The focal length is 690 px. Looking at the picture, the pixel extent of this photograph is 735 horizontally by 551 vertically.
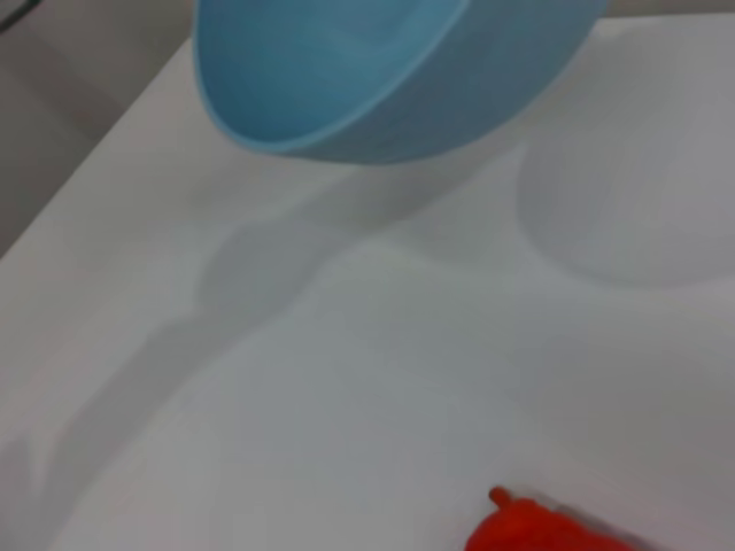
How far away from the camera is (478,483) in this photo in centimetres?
28.6

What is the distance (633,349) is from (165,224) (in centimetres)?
36.6

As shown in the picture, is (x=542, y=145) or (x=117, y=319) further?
(x=117, y=319)

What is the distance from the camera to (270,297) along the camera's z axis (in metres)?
0.42

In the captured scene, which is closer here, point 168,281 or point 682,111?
point 682,111

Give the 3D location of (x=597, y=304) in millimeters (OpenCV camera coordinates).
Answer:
(96, 12, 301)

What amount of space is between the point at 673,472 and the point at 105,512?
30.0 cm

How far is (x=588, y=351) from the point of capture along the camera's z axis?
29.1cm

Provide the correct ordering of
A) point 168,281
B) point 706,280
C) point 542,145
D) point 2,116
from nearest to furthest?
point 706,280, point 542,145, point 168,281, point 2,116

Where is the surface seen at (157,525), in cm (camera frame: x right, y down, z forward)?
(-11.4, 13.0, 36.7)

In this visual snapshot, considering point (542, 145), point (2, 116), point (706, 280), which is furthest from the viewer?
point (2, 116)

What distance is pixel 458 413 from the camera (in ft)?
1.01

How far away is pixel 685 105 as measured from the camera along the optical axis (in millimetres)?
336

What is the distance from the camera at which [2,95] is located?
108.1cm

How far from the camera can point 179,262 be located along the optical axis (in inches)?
19.32

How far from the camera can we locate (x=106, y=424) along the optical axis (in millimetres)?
435

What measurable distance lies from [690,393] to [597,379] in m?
0.04

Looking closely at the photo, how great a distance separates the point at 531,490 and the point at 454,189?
173 millimetres

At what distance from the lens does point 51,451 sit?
449mm

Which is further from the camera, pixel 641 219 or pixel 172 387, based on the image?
pixel 172 387

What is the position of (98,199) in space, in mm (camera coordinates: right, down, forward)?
(-242, -68, 612)

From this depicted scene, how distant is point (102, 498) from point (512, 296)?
0.26 m

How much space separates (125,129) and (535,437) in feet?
1.73
